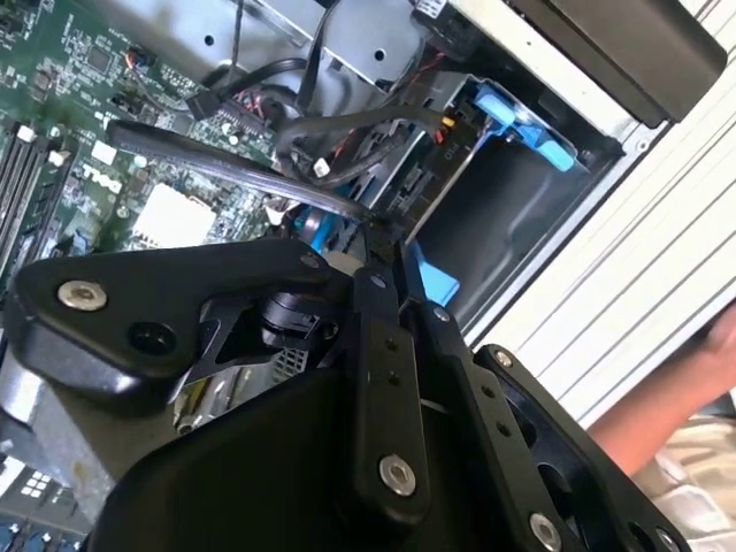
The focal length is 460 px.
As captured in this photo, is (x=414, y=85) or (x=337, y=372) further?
(x=414, y=85)

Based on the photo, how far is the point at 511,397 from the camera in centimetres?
10.6

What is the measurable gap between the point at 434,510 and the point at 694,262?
423mm

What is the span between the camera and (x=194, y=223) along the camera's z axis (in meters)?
0.323

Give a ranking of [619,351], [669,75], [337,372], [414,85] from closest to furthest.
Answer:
[337,372] < [669,75] < [414,85] < [619,351]

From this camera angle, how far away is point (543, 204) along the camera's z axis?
21.7 centimetres

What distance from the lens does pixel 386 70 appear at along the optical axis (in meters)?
0.222

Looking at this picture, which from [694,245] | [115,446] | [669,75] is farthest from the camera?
[694,245]

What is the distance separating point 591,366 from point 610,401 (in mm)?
55

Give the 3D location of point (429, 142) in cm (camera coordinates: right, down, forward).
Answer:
(2.6, -5.4, 18.5)

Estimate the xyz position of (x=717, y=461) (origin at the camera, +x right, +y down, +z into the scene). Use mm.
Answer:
(463, 246, 595)

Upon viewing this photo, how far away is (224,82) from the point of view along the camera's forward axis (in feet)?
0.992

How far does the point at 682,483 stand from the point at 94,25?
30.20 inches

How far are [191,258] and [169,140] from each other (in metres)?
0.069

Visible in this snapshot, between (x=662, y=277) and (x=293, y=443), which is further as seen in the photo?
(x=662, y=277)

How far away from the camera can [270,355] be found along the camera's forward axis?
0.105 m

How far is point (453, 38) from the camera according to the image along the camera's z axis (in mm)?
179

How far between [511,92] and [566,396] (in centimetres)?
35.9

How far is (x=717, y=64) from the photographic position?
0.163 meters

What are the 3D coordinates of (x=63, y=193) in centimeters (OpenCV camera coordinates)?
(-21.1, -5.7, 31.4)

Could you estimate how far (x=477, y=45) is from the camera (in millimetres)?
177

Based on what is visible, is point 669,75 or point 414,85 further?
point 414,85

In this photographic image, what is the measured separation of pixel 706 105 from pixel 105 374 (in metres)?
0.414
